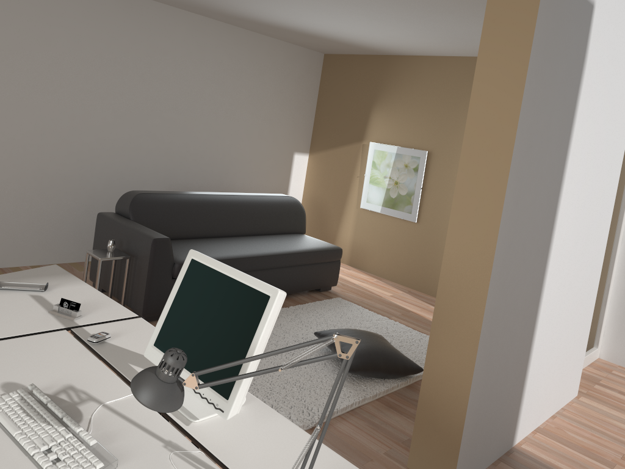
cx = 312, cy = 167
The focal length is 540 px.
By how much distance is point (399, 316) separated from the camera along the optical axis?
16.5 ft

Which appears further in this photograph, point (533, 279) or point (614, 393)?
point (614, 393)

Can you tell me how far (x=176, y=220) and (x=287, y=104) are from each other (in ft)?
8.62

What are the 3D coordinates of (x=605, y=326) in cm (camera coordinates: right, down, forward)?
(257, 139, 471)

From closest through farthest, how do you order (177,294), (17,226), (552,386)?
(177,294), (552,386), (17,226)

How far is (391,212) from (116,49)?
344cm

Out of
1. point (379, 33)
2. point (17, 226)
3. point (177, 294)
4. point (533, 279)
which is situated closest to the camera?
point (177, 294)

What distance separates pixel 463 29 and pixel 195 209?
9.28 ft

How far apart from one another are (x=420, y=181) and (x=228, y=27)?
276cm

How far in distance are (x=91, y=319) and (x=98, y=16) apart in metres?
3.57

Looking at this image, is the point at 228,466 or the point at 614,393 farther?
the point at 614,393

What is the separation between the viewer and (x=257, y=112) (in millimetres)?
6505

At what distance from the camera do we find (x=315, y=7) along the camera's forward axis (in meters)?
4.53

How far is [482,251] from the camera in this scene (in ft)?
8.17

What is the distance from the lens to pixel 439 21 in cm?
438

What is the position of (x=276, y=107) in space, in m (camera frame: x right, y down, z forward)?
(-0.45, -0.75, 6.71)

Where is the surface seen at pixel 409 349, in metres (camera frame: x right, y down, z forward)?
(0.76, 1.41, 4.17)

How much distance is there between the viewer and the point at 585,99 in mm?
3002

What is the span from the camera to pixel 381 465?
8.81 feet

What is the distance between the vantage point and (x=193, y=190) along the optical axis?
6.02m

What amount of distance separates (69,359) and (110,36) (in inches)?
153

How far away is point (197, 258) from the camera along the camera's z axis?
1.83m

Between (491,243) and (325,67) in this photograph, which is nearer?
(491,243)
